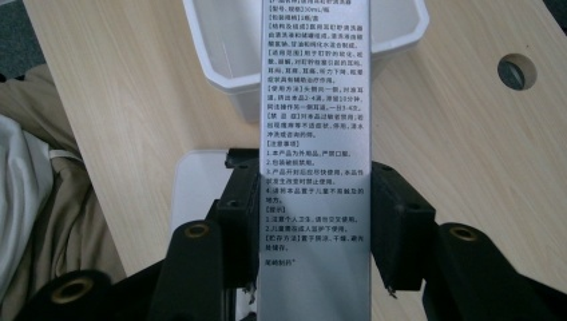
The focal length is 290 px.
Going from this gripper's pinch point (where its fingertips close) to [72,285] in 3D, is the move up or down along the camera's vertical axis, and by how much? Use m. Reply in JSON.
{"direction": "down", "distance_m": 0.017}

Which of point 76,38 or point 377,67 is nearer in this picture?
point 377,67

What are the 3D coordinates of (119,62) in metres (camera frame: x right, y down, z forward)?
(-0.198, -0.119, 0.350)

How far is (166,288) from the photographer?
5.1cm

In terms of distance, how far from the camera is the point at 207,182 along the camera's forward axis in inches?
11.75

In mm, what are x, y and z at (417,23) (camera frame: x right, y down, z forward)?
(107, -109, 229)

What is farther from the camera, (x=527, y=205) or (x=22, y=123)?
(x=22, y=123)

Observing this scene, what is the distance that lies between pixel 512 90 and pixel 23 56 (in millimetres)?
1416

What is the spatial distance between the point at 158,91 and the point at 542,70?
471mm

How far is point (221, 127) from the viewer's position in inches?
13.26

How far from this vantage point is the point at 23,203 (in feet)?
1.176

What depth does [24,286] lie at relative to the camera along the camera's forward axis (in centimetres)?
35.7

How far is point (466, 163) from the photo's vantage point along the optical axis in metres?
0.336

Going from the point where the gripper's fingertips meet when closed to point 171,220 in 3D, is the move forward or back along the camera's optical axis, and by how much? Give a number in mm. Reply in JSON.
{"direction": "forward", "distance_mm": 196}

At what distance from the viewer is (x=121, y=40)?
35.5cm

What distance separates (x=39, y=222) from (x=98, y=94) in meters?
0.196

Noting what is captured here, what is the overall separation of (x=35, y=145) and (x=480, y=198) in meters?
0.573

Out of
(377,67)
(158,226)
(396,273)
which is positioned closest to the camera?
(396,273)

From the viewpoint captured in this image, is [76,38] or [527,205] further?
[76,38]

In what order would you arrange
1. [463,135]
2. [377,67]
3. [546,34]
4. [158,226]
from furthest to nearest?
[546,34] > [463,135] > [158,226] > [377,67]

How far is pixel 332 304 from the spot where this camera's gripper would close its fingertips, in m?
0.049

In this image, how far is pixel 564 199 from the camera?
0.333m

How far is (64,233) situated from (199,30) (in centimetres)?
35.4

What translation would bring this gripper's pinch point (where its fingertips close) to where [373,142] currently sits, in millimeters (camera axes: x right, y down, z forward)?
(97, -27, 225)

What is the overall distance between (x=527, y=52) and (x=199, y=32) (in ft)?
1.317

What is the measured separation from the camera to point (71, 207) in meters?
0.394

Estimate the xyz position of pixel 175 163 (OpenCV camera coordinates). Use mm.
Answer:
(-122, 4, 329)
